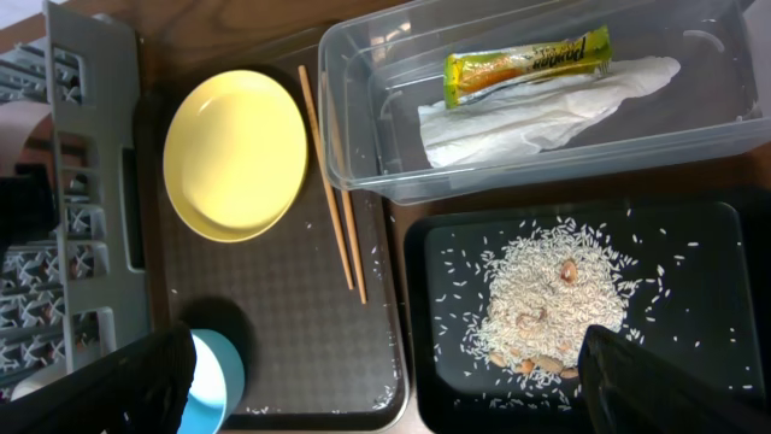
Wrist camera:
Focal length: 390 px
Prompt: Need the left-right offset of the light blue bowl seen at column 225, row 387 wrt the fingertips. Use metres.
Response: 0.151 metres left

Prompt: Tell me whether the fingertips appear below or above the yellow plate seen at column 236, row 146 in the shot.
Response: below

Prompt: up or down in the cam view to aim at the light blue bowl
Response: down

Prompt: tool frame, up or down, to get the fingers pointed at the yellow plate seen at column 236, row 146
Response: down

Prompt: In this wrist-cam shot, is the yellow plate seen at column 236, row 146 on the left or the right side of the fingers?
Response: left

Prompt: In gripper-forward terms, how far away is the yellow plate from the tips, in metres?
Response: roughly 0.359 metres

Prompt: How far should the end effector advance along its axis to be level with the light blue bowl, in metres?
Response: roughly 0.198 metres

